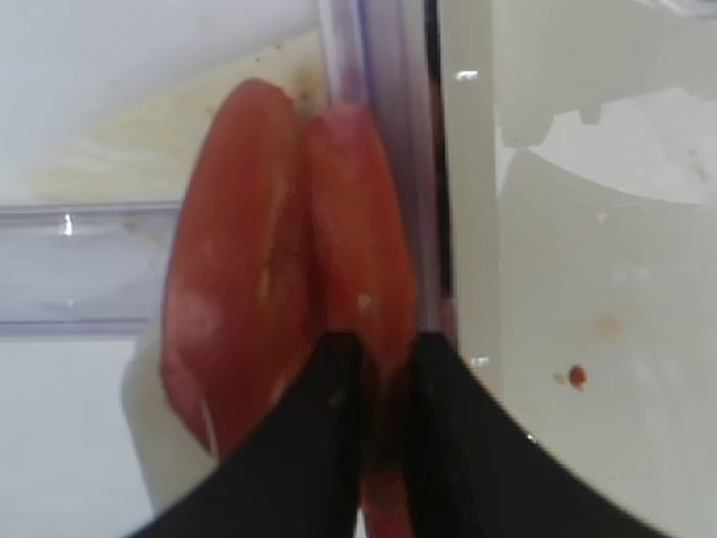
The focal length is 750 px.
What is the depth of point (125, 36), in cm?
15.2
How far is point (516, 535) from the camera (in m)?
0.064
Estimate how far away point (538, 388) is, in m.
0.178
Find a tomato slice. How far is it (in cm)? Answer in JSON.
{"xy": [240, 265], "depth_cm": 11.3}
